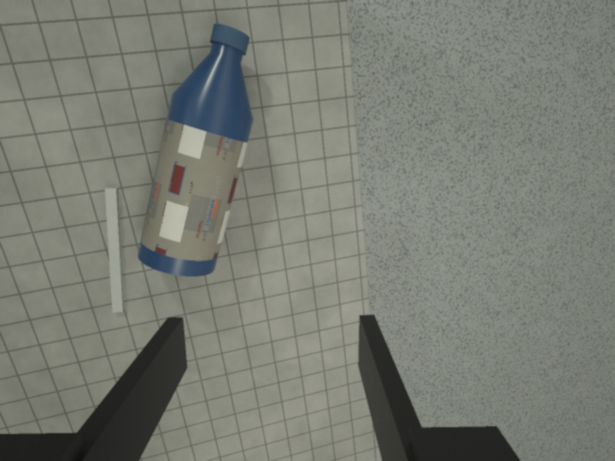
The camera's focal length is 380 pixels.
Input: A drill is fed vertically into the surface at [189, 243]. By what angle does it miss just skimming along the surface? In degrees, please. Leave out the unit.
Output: 79
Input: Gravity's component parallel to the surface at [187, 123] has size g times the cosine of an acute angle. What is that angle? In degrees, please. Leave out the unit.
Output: 63
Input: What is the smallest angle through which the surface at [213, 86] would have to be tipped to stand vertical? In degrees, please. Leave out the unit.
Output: 61
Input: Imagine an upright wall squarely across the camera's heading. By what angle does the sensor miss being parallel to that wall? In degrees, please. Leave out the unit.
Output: 70
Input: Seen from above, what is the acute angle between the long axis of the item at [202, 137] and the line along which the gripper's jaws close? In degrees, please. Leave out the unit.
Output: 72
